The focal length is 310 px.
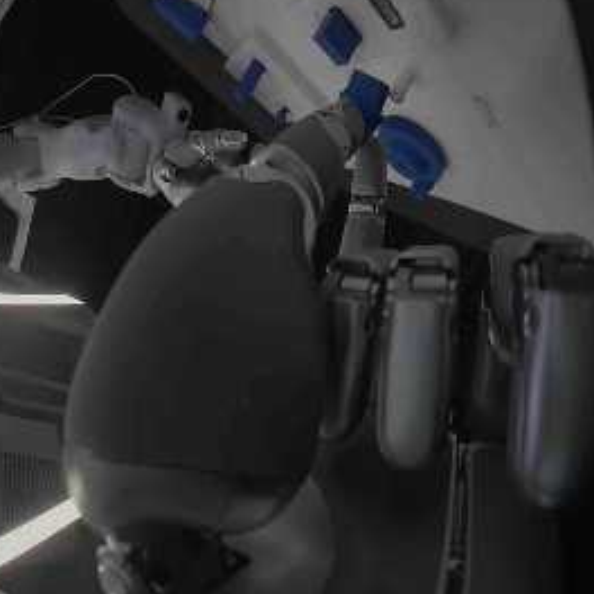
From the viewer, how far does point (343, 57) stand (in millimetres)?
143

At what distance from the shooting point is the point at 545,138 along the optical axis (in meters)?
0.12

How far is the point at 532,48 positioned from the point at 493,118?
0.176 ft

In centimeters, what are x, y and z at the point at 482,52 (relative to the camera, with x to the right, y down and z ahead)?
(8.8, -8.6, 10.5)

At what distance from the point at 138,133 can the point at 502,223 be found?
1.515 ft

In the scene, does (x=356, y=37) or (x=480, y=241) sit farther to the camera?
(x=480, y=241)

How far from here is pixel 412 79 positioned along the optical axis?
15.4cm

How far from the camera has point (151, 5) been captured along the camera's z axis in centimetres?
34.4

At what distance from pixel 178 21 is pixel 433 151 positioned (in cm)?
26.3

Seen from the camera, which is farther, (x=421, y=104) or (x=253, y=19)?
(x=253, y=19)

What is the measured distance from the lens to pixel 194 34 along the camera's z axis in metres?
0.25

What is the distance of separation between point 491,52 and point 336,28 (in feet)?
0.27

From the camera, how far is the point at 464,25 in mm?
99

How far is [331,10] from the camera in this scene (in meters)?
0.14

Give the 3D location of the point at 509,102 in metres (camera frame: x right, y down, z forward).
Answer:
(0.109, -0.073, 0.117)

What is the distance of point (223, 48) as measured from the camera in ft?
1.03

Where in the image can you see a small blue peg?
(361, 97)

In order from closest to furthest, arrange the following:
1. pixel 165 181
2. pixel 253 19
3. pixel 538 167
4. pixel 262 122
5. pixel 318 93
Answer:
pixel 538 167
pixel 253 19
pixel 318 93
pixel 165 181
pixel 262 122
